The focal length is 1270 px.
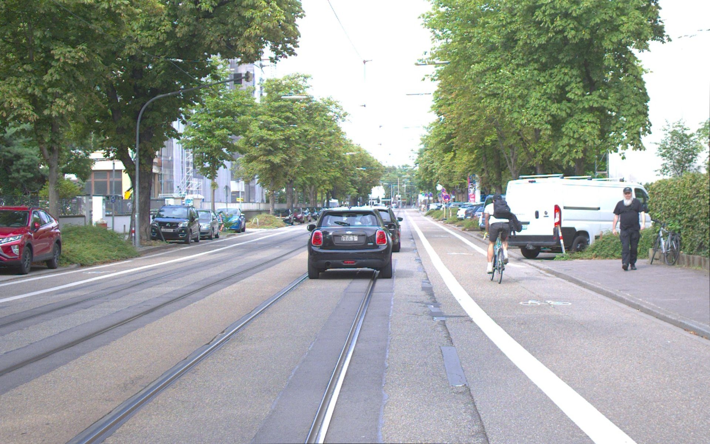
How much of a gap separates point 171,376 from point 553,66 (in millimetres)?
36311

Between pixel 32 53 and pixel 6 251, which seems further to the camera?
pixel 32 53

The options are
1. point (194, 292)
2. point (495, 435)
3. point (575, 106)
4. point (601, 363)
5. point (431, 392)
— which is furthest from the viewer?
point (575, 106)

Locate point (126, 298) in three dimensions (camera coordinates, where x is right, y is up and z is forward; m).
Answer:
(-3.70, -1.31, 20.76)

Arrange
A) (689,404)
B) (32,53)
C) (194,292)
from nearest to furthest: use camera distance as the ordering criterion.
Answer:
(689,404), (194,292), (32,53)

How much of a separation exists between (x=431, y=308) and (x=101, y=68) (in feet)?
72.9

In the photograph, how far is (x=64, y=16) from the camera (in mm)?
34384

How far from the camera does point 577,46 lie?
1865 inches

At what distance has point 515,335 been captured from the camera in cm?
1487

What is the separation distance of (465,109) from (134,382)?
201 ft

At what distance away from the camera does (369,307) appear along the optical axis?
18670mm

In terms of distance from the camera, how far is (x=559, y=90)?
4384cm

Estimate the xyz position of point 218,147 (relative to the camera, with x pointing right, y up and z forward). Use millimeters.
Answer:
(-6977, 3636, 65967)

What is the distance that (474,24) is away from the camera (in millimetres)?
58924

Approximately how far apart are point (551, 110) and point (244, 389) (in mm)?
34916

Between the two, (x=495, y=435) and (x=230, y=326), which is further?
(x=230, y=326)

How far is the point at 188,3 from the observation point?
4309cm

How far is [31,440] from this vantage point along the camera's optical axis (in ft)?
27.1

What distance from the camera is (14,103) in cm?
3391

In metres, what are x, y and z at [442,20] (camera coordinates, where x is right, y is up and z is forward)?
(4.27, 9.33, 60.52)

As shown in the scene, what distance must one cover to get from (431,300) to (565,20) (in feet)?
85.7

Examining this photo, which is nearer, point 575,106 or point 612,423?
point 612,423

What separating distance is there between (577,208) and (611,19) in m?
10.8
